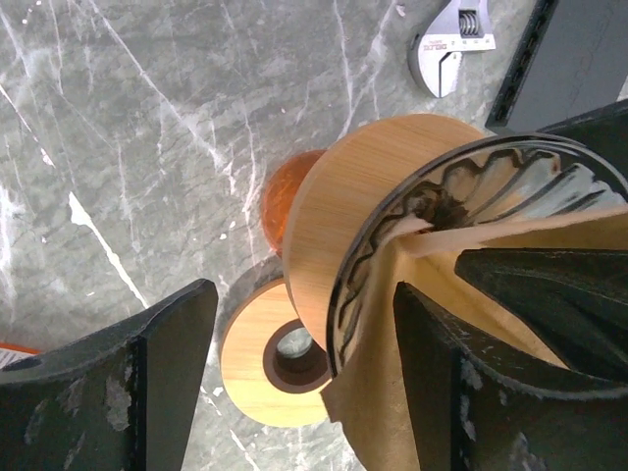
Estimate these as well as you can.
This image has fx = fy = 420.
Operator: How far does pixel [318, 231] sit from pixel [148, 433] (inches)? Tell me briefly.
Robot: About 3.9 inches, straight-line.
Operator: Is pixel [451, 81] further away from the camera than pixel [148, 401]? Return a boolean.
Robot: true
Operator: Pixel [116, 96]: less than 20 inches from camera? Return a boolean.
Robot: true
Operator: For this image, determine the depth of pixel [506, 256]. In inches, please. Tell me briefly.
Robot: Roughly 5.0 inches from the viewpoint.
